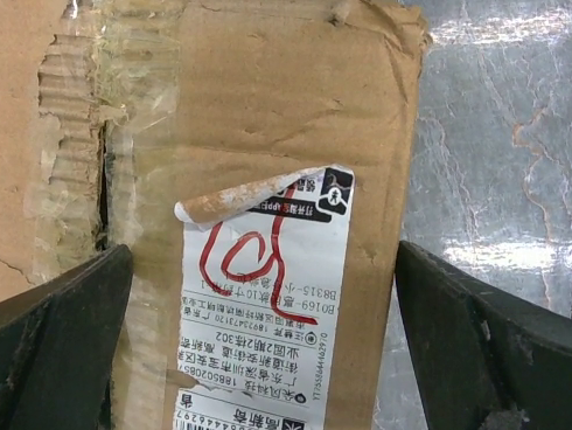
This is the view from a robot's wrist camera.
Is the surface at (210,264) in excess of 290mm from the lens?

no

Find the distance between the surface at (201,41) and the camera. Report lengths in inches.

Close to 5in.

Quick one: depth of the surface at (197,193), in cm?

I'd say 13cm.

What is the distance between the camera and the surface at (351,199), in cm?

Somewhere near 12cm.

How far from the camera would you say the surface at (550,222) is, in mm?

292mm or so.

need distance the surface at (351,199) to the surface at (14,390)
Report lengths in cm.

roughly 9cm

